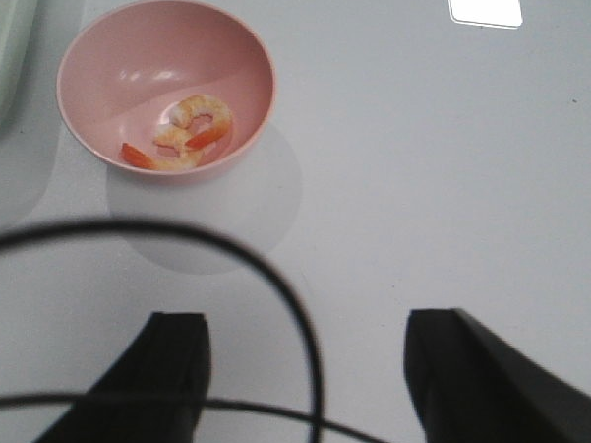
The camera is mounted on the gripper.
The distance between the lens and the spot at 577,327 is 33.4cm.
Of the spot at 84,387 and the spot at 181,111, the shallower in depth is the spot at 84,387.
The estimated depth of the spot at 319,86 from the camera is 39.0cm.
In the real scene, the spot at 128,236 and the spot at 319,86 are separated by 18.9cm, point to point.
